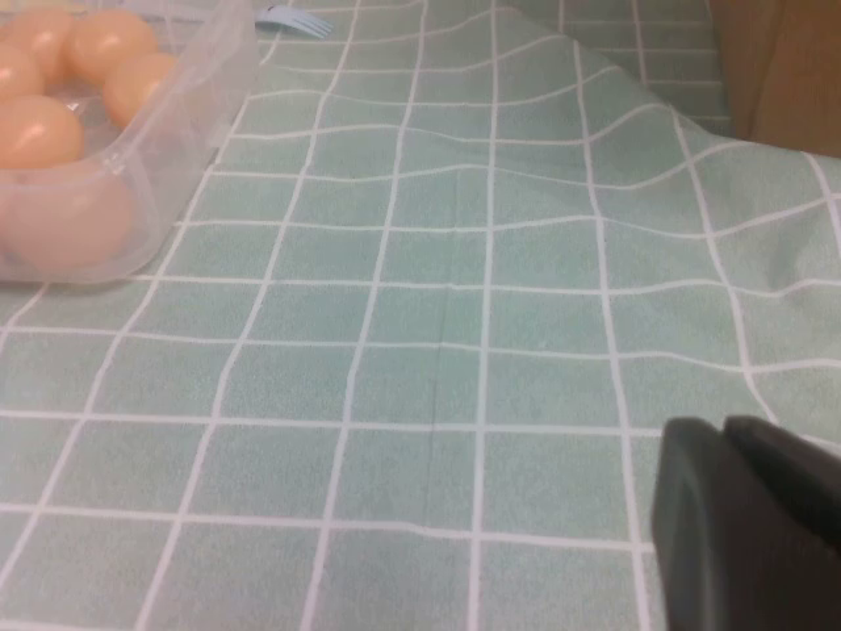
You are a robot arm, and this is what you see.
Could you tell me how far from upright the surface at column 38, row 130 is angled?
58 deg.
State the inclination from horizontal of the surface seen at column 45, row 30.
18 deg.
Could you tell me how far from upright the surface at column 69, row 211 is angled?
8 deg.
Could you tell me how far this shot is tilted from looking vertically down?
46 deg.
